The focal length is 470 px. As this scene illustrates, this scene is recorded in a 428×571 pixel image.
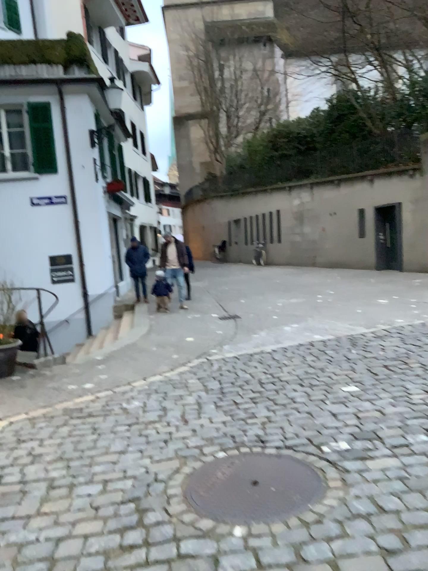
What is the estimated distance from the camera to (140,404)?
4082mm

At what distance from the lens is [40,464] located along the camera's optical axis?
9.91 feet

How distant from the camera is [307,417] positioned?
342cm

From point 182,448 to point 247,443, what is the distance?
0.41m

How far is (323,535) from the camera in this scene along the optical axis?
1979 millimetres

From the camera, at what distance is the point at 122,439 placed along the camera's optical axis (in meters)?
3.26

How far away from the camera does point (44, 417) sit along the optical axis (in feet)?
12.9

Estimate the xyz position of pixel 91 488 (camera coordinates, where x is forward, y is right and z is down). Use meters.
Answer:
(2.61, -0.67, 1.16)

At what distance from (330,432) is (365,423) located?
0.92 feet

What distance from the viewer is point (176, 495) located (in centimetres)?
242

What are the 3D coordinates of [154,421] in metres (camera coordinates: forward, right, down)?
(3.58, -0.45, 1.08)

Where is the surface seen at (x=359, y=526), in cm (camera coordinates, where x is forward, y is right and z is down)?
(203, 63, 106)

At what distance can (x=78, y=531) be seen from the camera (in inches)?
86.8

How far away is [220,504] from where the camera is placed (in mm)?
2297
